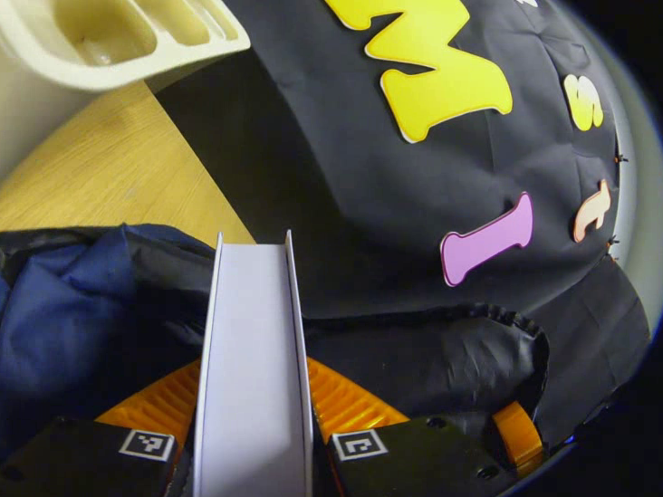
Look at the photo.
* **the surface at (81, 282) depth from viewpoint:** 109 mm
* **the surface at (172, 391) depth from viewpoint:** 89 mm
* **the surface at (19, 183) depth from viewpoint:** 100 mm
* **the surface at (77, 285) depth from viewpoint:** 107 mm
* **the surface at (432, 169) depth from viewpoint:** 490 mm
* **the surface at (432, 243) depth from viewpoint:** 554 mm
* **distance from camera to the surface at (387, 169):** 477 mm
* **the surface at (172, 391) → the surface at (432, 169) length:** 525 mm
